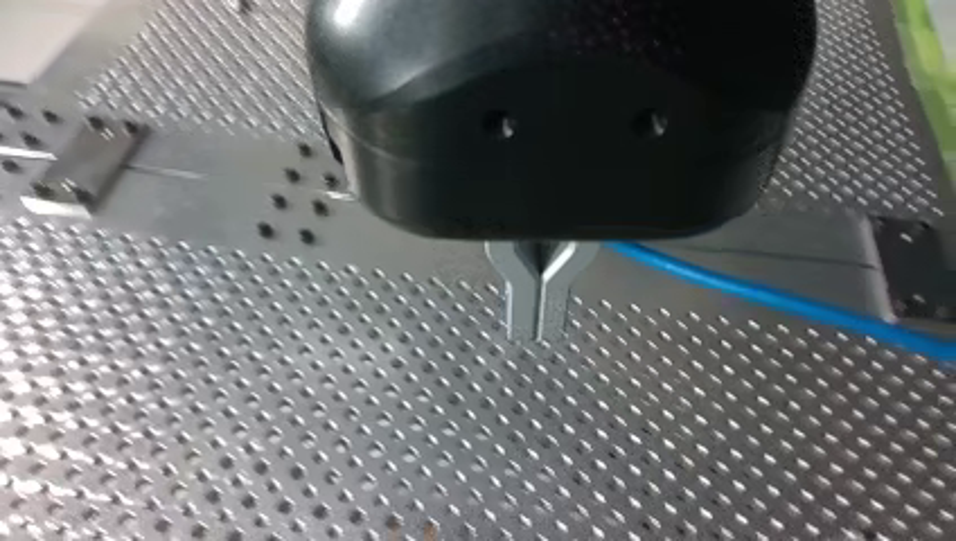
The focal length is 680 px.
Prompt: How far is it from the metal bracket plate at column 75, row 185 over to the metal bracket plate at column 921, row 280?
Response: 621 mm

